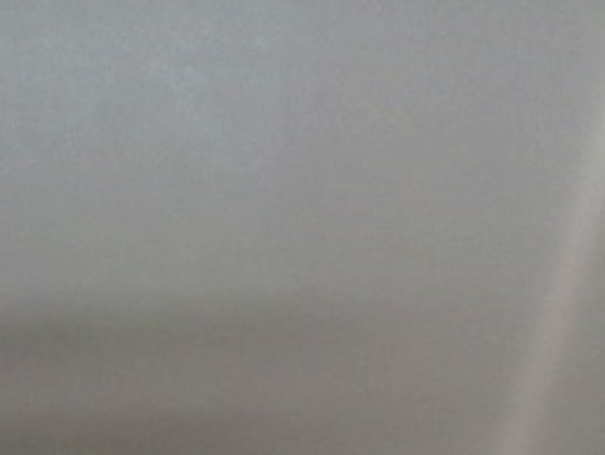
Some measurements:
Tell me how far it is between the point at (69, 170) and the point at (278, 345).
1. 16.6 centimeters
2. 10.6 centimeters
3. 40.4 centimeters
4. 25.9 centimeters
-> 1
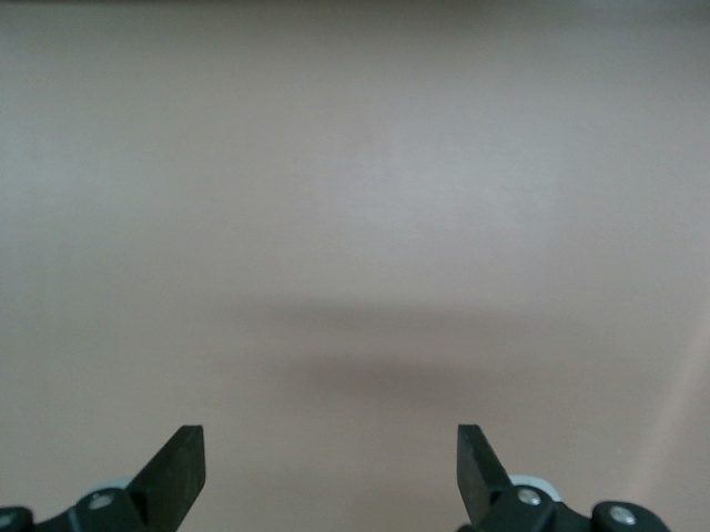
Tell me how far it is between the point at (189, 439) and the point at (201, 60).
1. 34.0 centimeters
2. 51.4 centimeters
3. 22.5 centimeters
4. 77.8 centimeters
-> 2
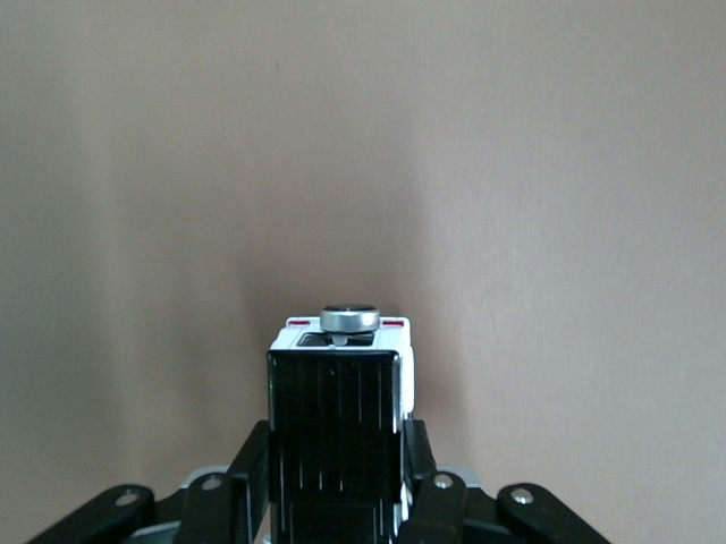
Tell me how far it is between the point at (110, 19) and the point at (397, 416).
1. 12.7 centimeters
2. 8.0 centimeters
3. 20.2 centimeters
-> 3
